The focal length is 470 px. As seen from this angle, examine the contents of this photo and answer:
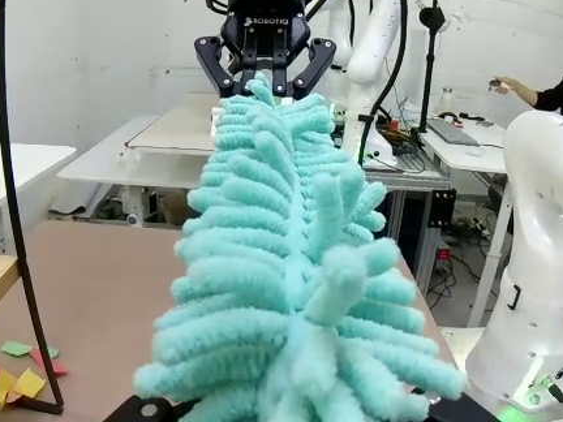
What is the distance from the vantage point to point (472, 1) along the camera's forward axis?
295.4 cm

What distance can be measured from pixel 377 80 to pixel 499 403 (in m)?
1.188

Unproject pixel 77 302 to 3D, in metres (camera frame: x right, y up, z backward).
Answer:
(-0.246, -0.113, -0.528)

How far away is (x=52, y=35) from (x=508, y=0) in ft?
10.222

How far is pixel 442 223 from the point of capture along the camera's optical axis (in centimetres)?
172.9

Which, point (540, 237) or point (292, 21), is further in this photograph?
point (540, 237)

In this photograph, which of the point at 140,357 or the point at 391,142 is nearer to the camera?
the point at 140,357

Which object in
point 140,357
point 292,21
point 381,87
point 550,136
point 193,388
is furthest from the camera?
point 381,87

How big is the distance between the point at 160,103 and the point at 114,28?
626mm

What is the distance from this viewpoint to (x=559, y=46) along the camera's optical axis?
3.095 m

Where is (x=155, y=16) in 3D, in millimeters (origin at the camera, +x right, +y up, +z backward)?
(-833, 1305, -2895)

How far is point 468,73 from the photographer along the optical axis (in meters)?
3.121

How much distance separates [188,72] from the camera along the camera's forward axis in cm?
305.7

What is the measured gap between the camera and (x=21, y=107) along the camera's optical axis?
7.135ft

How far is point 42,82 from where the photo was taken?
7.797 ft

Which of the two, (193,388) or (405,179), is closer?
(193,388)

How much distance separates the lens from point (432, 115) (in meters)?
2.300

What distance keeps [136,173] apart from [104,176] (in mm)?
118

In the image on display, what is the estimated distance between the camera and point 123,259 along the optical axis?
0.638 meters

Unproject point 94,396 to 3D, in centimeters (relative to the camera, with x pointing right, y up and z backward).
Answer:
(-17.3, -17.5, -39.4)

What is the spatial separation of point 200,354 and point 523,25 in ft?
12.266

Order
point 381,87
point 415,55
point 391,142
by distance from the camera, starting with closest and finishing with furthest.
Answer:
point 381,87 < point 391,142 < point 415,55

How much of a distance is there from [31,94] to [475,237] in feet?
9.250
